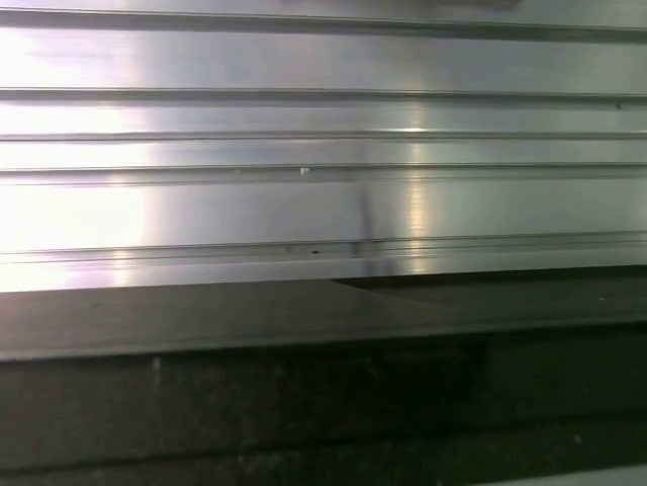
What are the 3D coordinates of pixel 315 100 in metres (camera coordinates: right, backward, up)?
(-0.004, -0.217, 0.080)

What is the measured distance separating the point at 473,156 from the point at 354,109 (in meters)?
0.072

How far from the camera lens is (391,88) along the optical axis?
21.8 centimetres

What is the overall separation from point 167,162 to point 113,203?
35 millimetres

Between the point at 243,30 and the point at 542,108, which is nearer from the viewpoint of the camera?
the point at 243,30

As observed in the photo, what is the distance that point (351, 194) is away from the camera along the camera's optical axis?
224 millimetres

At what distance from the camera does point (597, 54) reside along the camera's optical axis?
8.93 inches

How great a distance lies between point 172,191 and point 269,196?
0.167 feet

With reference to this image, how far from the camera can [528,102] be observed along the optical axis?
227 mm

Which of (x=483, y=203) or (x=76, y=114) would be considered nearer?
(x=76, y=114)

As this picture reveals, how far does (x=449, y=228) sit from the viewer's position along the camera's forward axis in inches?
9.14

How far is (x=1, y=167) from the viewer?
0.649 feet

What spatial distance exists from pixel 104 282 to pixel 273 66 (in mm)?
144

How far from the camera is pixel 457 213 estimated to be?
9.16 inches

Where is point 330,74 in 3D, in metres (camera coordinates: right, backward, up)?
(0.003, -0.214, 0.093)

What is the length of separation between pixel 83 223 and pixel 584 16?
297mm

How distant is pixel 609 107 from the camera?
231 millimetres

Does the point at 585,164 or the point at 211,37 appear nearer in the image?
the point at 211,37

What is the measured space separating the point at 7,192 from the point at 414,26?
0.230 meters

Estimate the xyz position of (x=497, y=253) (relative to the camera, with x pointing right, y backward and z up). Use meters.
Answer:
(0.102, -0.235, -0.003)

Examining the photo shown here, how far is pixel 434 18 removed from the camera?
0.704ft
